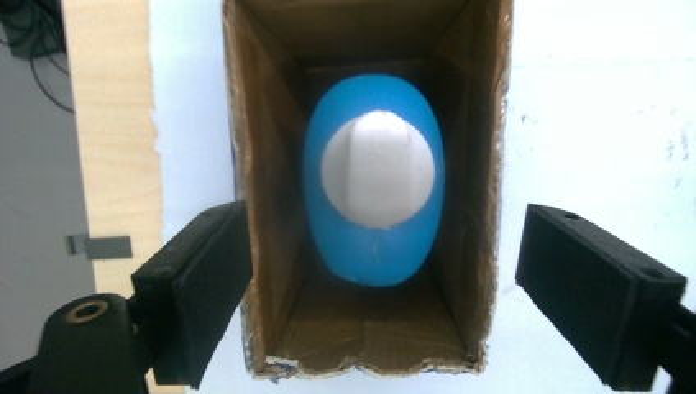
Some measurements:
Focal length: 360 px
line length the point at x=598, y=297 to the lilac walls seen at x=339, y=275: not found
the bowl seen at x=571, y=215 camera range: no bowl visible
sensor-to-brown walls seen at x=268, y=204 distance: 160 mm
